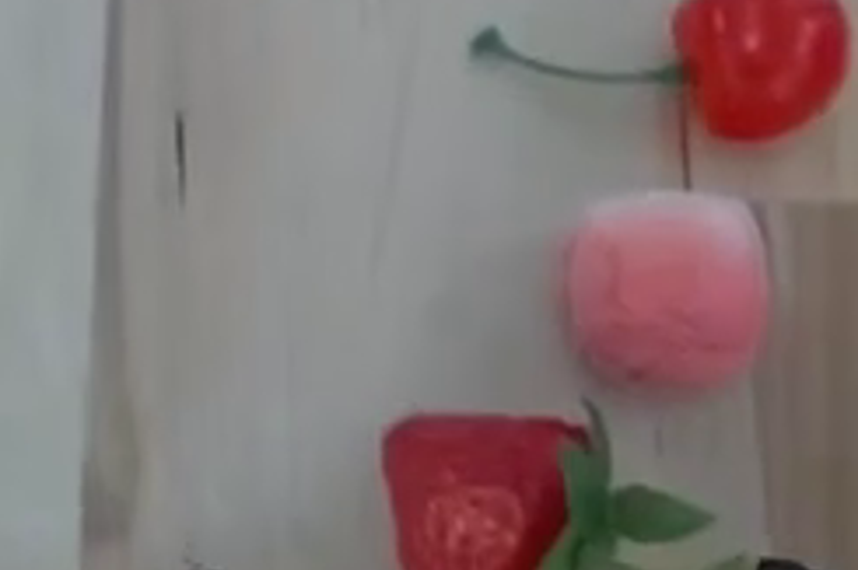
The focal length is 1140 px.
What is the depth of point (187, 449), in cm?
17.5
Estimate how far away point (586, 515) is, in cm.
14.7
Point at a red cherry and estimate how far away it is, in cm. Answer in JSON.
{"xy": [761, 54], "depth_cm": 16.1}
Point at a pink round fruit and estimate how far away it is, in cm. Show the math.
Position in the image: (667, 291)
Edge pixels: (562, 291), (768, 291)
Apparent span = 768 - 562 = 206 px
Physical span ≈ 2.8 cm
Depth = focal length · physical span / apparent span = 1140 · 2.8 / 206 = 15.5 cm
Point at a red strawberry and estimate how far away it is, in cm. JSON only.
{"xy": [481, 522], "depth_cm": 14.5}
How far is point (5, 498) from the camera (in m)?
0.175
